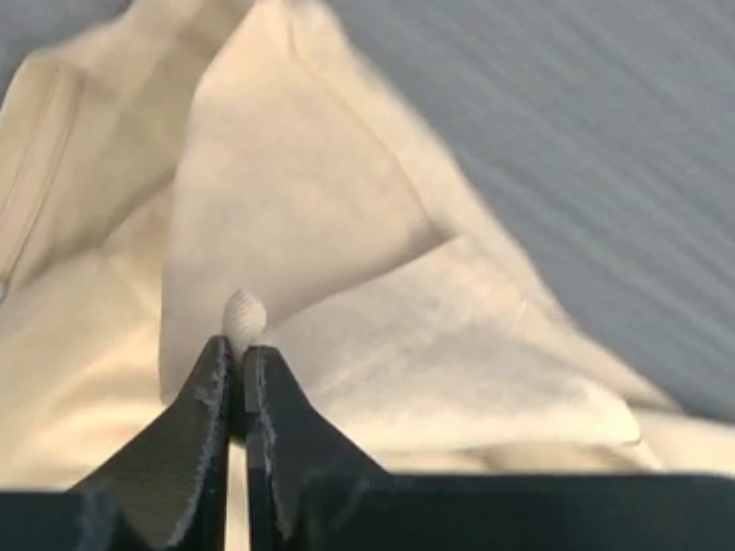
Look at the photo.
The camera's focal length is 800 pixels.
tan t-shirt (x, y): 301,180
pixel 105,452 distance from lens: 273 mm
